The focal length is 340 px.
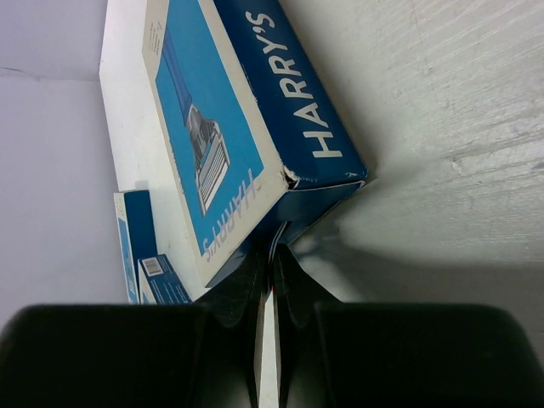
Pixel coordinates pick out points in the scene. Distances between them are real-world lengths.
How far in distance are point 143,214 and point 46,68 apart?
1.637 feet

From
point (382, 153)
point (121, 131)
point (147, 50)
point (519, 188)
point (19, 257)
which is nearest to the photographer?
point (519, 188)

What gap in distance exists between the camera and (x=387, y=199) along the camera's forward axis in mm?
114

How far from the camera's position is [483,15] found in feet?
0.266

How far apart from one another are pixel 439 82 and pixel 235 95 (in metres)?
0.068

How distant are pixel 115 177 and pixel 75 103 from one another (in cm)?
19.2

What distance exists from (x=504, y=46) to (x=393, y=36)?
0.033 metres

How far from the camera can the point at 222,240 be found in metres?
0.145

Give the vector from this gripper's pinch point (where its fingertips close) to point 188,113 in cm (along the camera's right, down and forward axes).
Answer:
(-3.9, -6.4, 2.1)

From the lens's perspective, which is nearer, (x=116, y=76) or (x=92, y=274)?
(x=116, y=76)

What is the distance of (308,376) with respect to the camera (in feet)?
0.151

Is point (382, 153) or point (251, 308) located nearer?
point (251, 308)

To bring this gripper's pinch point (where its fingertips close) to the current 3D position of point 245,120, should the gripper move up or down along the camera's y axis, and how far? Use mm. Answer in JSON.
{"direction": "up", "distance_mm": 48}

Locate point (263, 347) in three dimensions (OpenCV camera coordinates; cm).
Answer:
(-0.4, 9.2, 21.2)

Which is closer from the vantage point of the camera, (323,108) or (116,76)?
(323,108)

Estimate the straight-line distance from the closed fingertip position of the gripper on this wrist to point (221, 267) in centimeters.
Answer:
2.2

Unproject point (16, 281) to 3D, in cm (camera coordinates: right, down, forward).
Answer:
(-52.0, 16.2, 67.8)

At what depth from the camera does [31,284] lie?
688 millimetres

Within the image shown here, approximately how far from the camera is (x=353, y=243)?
131mm

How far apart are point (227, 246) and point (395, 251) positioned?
0.218ft

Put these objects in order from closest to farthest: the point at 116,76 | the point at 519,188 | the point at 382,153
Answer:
the point at 519,188 < the point at 382,153 < the point at 116,76

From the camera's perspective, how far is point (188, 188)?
0.591 ft

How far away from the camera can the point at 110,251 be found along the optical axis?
77.1cm

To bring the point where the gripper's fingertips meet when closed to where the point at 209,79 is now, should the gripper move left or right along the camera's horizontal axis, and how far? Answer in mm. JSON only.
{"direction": "left", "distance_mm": 23}

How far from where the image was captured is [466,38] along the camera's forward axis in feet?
0.279

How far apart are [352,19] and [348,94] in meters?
0.025

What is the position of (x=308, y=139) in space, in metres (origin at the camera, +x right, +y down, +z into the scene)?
(0.013, -0.021, 0.109)
